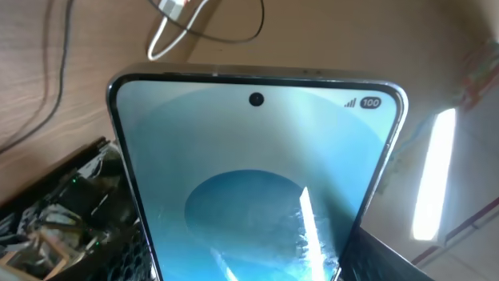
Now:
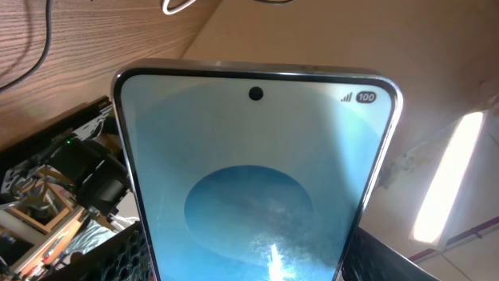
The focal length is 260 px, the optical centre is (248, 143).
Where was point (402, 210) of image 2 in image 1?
[399, 213]
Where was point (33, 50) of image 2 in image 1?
[48, 104]
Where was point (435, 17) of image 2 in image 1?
[385, 34]
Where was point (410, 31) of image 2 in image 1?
[367, 48]
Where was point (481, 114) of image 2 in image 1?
[453, 110]
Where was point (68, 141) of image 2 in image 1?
[74, 180]
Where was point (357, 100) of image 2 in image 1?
moved
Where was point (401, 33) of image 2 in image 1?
[359, 50]
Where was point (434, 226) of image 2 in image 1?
[430, 224]
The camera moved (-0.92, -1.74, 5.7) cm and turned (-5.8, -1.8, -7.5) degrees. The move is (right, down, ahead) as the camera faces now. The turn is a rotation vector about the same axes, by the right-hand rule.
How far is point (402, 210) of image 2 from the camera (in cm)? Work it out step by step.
Match in image 1: (399, 213)
Lens distortion: small
With the camera's turn undone = (399, 213) rotated by (5.8, 1.8, 7.5) degrees = (397, 206)
Disparity in x = 397 - 402 = -5 px, too small to triangulate
Estimated depth: about 245.4 cm
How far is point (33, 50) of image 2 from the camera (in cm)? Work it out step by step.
Match in image 1: (48, 104)
Lens distortion: small
With the camera's turn undone = (48, 104) rotated by (5.8, 1.8, 7.5) degrees = (64, 52)
Disparity in x = 64 - 33 = 31 px
Pixels from centre = 64 - 248 = -184 px
Depth = (focal length * move right - pixels from centre * move ahead) / disparity = (260 * (-0.92) - (-184) * 5.7) / 31 = (-239.2 - (-1048.8)) / 31 = 809.6 / 31 = 26.1 cm
